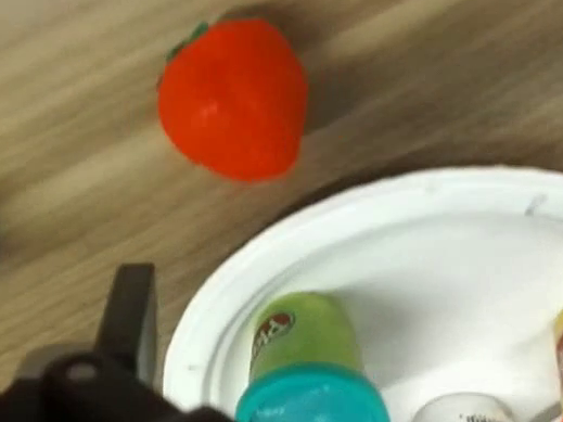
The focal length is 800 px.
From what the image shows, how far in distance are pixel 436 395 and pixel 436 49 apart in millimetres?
148

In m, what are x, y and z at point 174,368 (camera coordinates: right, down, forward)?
(-0.041, 0.059, 0.298)

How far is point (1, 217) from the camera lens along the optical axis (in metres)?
0.29

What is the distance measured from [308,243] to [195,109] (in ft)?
0.23

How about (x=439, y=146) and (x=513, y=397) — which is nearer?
(x=439, y=146)

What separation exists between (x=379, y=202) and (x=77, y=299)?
129mm

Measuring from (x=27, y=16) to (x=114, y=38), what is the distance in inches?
1.11

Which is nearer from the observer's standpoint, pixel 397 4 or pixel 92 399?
pixel 92 399

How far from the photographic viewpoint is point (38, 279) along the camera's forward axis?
30.3 cm

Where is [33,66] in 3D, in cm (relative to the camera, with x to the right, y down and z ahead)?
(-8.2, -4.7, 25.5)

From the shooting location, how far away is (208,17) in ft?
0.80

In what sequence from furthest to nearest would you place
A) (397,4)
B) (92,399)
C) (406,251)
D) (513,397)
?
(513,397)
(406,251)
(397,4)
(92,399)

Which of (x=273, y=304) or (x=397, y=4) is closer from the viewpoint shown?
(x=397, y=4)

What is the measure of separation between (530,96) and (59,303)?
0.619ft

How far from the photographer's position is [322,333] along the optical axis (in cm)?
27.2

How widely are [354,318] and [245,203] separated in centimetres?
6.4

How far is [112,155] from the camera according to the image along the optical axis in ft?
0.89

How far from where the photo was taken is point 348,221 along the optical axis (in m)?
0.26

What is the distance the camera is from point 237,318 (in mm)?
289

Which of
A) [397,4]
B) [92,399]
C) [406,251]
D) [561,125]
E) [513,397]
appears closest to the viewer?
[92,399]

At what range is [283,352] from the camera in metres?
0.26

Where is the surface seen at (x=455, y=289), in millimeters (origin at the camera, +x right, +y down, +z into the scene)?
(63, 28, 297)

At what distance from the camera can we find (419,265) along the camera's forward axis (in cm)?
29.0
